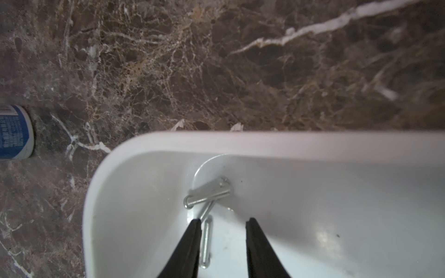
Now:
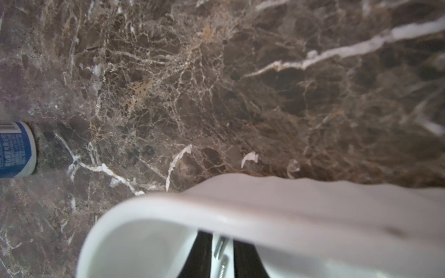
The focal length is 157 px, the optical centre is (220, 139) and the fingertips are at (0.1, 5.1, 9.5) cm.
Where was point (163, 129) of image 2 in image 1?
[157, 106]
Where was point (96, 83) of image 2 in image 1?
[92, 64]
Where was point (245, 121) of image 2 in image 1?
[231, 95]
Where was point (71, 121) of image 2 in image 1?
[67, 103]
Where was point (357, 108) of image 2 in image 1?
[328, 78]
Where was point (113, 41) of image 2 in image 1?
[107, 22]
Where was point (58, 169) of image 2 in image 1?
[56, 151]
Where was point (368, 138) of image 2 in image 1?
[337, 105]
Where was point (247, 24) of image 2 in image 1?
[233, 4]
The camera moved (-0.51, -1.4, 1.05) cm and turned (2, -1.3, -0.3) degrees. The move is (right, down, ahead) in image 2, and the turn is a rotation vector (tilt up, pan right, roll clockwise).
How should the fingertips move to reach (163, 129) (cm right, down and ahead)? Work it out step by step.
Same point in image 1: (157, 106)
Lens distortion: small
Corrected for the turn = (157, 106) rotated by (-2, 1.3, 0.3) degrees = (162, 112)
Parallax in y = 112 - 129 = -17 px
Pixels from centre = 112 - 139 = -27 px
Depth = (focal length * move down - pixels from centre * move ahead) / parallax = (157 * (-1.4) - (-27) * 1.05) / (-17) = (-219.8 - (-28.35)) / (-17) = -191.45 / (-17) = 11.3 cm
Right of the camera = (x - centre x) * depth / focal length = (163 - 220) * 11.3 / 157 = -4.1 cm
Down from the camera = (y - centre y) * depth / focal length = (129 - 139) * 11.3 / 157 = -0.7 cm
Offset = (right, down, depth) - fingertips = (-4.1, -0.7, 11.3) - (0.1, 5.1, 9.5) = (-4.2, -5.8, 1.8) cm
Between the fingers? no
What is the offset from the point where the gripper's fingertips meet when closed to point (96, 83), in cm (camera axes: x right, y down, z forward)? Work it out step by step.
Same point in image 1: (92, 64)
Lens distortion: small, but non-square pixels can throw off triangulation
Estimated depth ≈ 14.4 cm
Right of the camera ≈ -11.4 cm
Down from the camera ≈ -4.8 cm
Offset = (right, down, depth) - fingertips = (-11.4, -4.8, 14.4) - (0.1, 5.1, 9.5) = (-11.5, -9.9, 4.9) cm
Between the fingers? no
